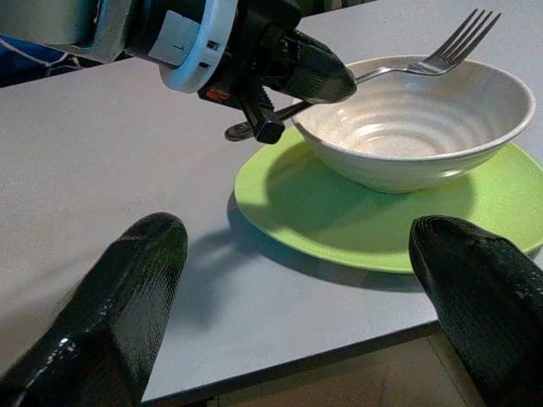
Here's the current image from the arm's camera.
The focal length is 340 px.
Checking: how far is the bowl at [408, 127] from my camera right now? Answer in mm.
Somewhere near 273 millimetres.
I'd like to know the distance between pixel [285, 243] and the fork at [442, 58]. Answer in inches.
~6.2 inches
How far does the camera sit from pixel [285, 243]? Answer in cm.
Pixel [285, 243] sits about 21.8 centimetres away.
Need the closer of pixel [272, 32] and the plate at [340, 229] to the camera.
pixel [272, 32]
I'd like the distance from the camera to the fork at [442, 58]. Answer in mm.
Approximately 222 millimetres.
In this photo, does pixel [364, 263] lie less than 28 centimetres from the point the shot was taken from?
Yep.
